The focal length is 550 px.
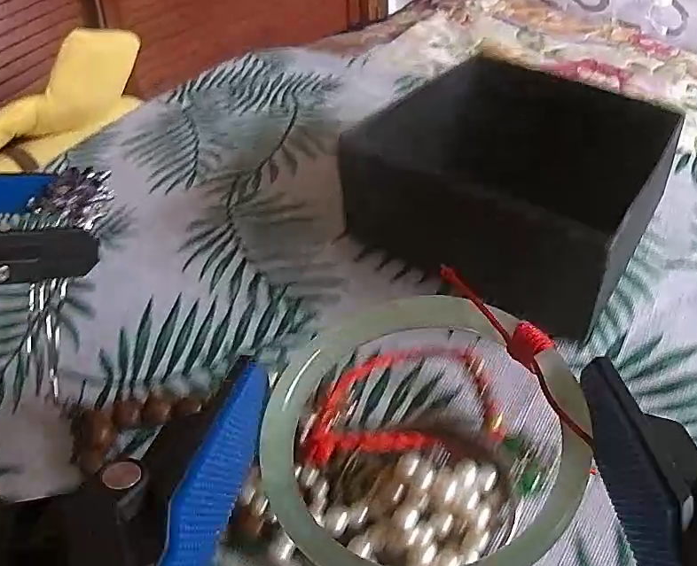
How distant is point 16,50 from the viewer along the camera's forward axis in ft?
2.350

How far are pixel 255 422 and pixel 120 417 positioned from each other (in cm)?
11.4

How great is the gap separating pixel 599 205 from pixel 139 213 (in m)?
0.261

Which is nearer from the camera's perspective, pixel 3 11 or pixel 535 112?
pixel 535 112

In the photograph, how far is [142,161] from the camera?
1.164 ft

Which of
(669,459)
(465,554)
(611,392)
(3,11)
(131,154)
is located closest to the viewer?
(669,459)

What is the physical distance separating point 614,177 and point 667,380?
0.122m

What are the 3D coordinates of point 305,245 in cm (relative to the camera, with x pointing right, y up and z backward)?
(-2.2, 1.8, -27.3)

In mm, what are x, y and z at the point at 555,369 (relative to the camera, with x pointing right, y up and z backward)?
(44, -19, -111)

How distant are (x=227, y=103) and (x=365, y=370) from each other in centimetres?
27.9

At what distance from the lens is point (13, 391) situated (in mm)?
222

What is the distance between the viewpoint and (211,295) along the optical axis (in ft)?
0.840

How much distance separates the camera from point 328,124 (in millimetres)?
363

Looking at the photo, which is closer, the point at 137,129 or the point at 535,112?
the point at 535,112

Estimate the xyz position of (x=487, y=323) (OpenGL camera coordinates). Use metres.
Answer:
(0.032, -0.010, -0.122)

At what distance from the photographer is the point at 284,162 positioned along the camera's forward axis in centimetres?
33.2

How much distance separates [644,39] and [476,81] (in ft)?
3.824

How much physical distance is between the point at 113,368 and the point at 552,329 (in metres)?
0.190

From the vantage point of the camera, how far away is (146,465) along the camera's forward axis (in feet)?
0.276

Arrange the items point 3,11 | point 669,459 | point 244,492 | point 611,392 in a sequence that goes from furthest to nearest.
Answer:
point 3,11 > point 244,492 > point 611,392 > point 669,459

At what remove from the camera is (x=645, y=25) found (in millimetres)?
1645

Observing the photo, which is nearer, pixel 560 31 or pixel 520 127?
pixel 520 127

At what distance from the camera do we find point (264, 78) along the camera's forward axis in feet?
1.419
